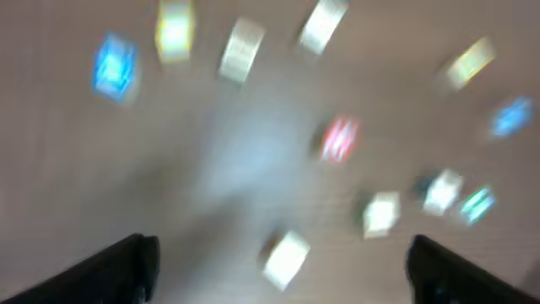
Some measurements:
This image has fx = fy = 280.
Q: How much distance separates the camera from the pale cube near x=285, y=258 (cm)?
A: Around 26.8 cm.
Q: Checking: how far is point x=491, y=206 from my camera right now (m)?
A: Around 0.369 m.
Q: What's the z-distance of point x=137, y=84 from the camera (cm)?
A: Around 27.6 cm.
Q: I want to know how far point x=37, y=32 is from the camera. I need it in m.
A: Around 0.258 m.
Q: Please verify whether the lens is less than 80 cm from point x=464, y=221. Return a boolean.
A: True
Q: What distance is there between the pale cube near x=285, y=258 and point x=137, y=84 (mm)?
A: Around 228 mm.
